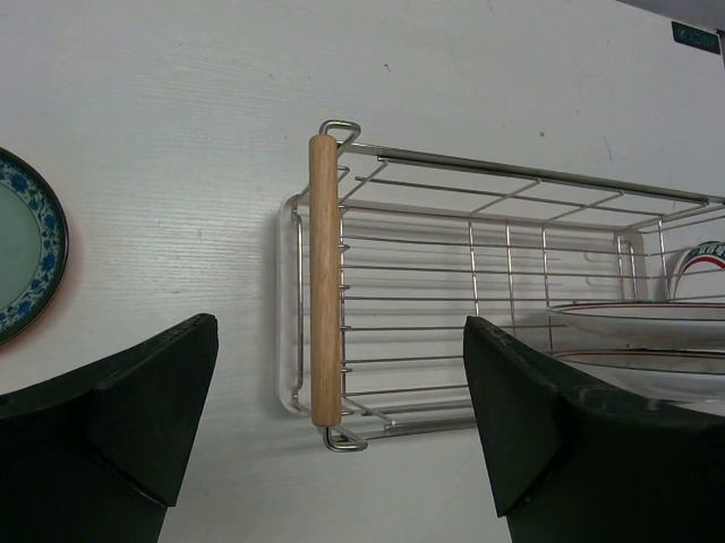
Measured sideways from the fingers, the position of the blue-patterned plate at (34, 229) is 22.1 centimetres left.
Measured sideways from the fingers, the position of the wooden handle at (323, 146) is 1.1 centimetres left.
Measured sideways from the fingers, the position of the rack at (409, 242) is 5.4 centimetres right.
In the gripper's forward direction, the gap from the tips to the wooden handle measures 11.2 centimetres.
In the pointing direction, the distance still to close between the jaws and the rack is 19.6 centimetres.
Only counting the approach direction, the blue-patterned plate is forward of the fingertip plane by 13.9 centimetres.
